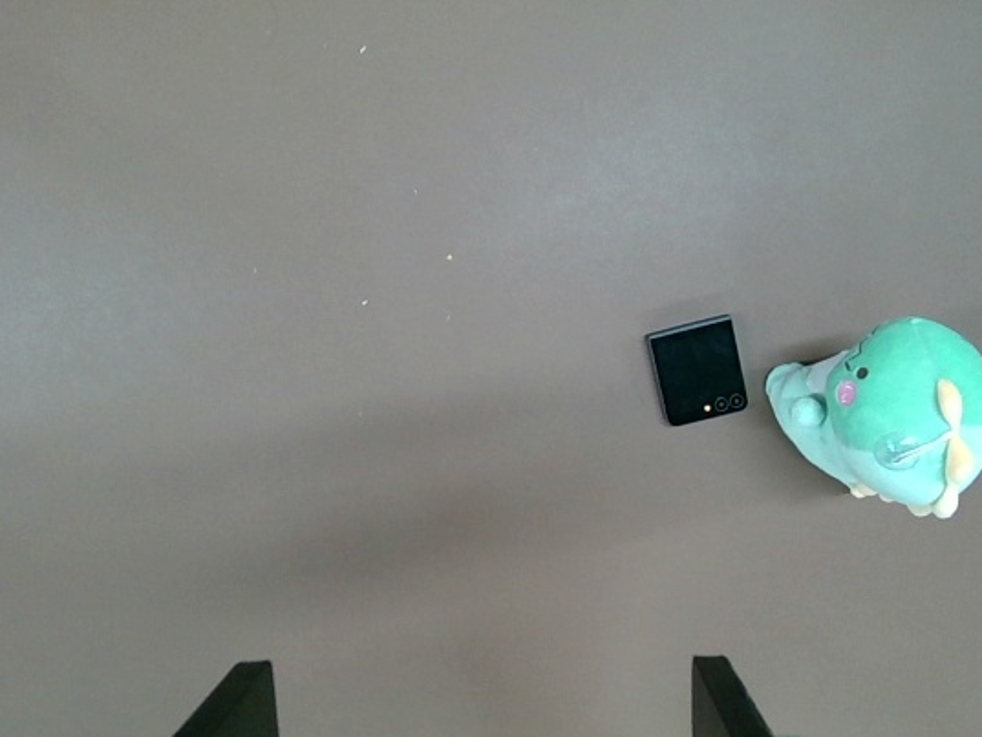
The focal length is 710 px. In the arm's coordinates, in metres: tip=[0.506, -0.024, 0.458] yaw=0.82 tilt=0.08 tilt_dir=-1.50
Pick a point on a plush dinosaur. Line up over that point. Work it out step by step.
Plush dinosaur: at (898, 416)
Going straight down, the gripper lands at: (541, 391)
Gap right in the image ~ 0.231 m
Gap up in the image ~ 0.006 m, after correcting for the viewing angle (in raw pixels, the point is below the landing spot)
Image right, in the arm's axes = (cos(yaw), sin(yaw)) = (cos(0.82), sin(0.82)) = (0.682, 0.731)
Image up, in the arm's axes = (-sin(yaw), cos(yaw)) = (-0.731, 0.682)
Move = gap right * image right + gap up * image up = 0.231 * (0.682, 0.731) + 0.006 * (-0.731, 0.682) = (0.153, 0.173) m
New position = tip + move = (0.506, -0.024) + (0.153, 0.173) = (0.659, 0.149) m
Length of the move = sqrt(0.153**2 + 0.173**2) = 0.231 m
Already lined up (within 0.02 m)? 0.231 >= 0.02, so no
